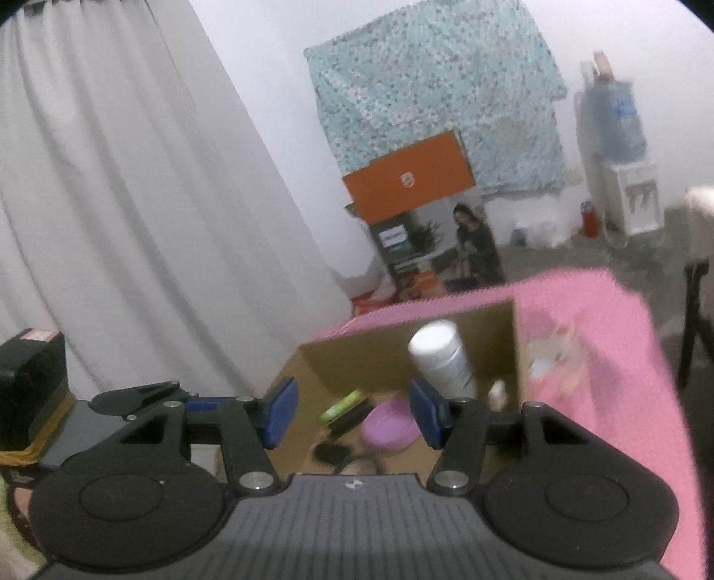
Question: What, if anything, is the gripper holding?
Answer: Nothing

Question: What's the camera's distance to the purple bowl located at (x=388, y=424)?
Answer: 15.3 inches

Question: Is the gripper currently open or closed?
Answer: The gripper is open.

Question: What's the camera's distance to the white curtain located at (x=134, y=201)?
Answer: 39.9 inches

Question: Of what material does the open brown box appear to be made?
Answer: The open brown box appears to be made of cardboard.

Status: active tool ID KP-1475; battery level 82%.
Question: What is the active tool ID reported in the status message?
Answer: KP-1475

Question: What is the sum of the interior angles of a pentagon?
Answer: The interior angles of a pentagon sum to 540 degrees.

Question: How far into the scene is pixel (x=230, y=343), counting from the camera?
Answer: 52.1 inches

